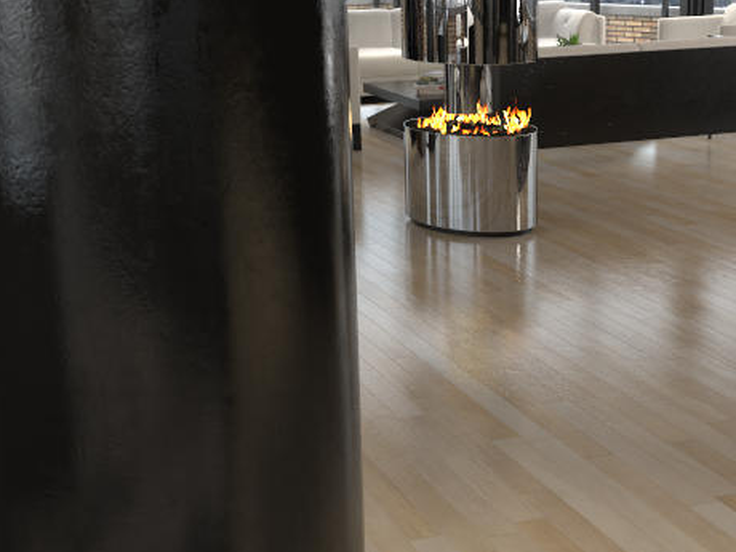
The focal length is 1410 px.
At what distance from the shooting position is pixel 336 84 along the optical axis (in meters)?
2.27

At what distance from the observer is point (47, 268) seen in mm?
2240

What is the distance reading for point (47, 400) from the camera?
2304 millimetres

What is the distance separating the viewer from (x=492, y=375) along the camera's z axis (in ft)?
16.9

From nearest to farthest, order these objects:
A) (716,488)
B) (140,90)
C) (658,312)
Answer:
1. (140,90)
2. (716,488)
3. (658,312)

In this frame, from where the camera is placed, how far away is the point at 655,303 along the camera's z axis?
6020 millimetres

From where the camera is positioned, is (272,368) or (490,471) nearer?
(272,368)

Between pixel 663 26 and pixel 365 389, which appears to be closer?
pixel 365 389

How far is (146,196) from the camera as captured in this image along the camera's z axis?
2.18 m

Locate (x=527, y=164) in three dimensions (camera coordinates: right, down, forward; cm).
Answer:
(82, -58, 727)

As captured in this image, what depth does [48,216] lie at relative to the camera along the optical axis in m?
2.22

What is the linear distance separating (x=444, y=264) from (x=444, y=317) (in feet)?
3.04

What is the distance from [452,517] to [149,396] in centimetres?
183

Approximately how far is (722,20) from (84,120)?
34.7 feet

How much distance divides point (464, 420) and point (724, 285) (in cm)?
207

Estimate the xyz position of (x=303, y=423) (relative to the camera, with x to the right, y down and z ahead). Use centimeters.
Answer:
(-11, 24, 232)

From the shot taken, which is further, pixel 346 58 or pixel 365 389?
pixel 365 389

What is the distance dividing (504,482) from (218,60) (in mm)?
2321

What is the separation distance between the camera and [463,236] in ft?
24.3

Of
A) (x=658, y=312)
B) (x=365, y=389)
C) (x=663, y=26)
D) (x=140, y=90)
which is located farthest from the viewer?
(x=663, y=26)

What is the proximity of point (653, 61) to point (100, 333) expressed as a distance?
737 centimetres

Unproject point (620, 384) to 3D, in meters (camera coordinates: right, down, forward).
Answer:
(0.89, 0.39, 4.99)

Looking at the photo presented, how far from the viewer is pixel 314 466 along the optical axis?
2350 mm
